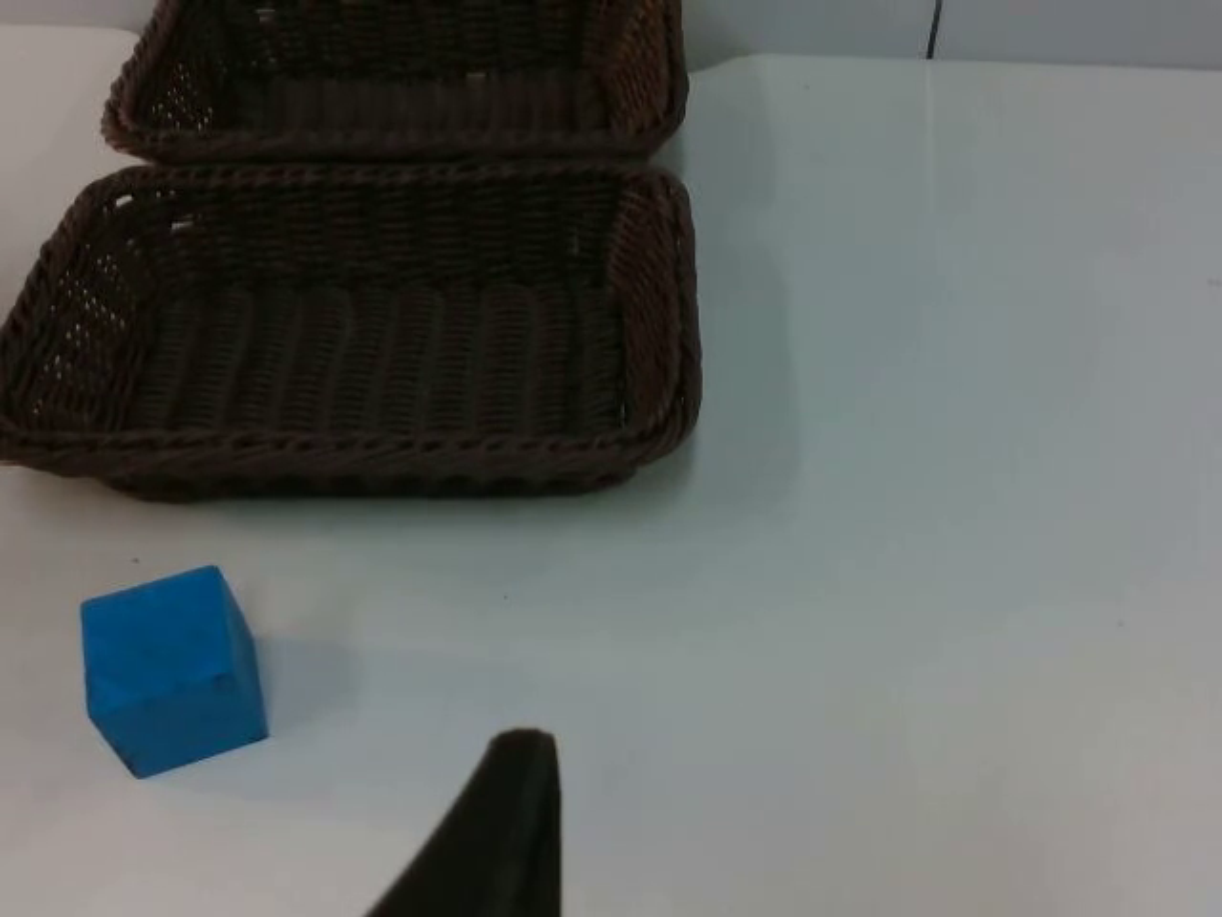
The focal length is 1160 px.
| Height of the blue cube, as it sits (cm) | 5.0 |
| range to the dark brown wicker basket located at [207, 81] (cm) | 67.3 |
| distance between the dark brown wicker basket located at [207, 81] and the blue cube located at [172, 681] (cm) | 41.2 |
